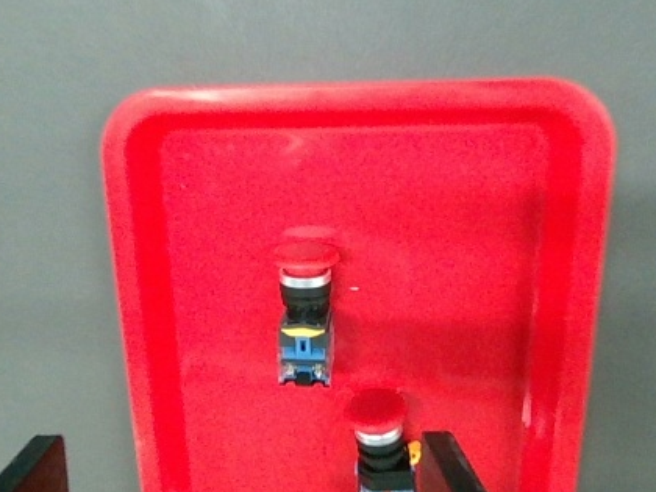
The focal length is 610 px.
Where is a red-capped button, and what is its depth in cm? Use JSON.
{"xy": [375, 413], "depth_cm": 36.2}
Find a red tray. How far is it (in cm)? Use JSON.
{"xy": [458, 194], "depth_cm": 33.5}
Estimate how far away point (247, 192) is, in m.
0.35
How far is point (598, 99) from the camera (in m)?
0.31
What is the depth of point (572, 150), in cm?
30.2
